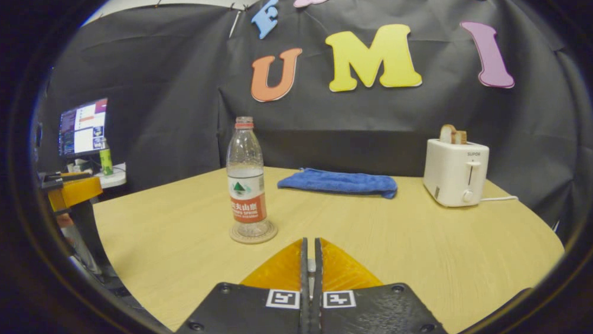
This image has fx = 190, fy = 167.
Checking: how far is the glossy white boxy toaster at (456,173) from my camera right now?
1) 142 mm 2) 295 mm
2

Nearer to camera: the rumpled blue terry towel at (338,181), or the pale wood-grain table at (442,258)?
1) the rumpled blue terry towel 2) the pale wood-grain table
2

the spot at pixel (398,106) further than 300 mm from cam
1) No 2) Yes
2

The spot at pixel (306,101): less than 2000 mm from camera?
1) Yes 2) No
1

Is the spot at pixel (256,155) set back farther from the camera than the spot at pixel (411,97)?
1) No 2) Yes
1

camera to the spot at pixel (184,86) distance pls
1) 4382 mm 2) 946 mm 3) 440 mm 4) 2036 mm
2

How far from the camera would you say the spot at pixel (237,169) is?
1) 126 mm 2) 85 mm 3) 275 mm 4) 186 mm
3

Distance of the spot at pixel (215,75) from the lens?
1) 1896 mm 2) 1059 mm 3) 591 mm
2

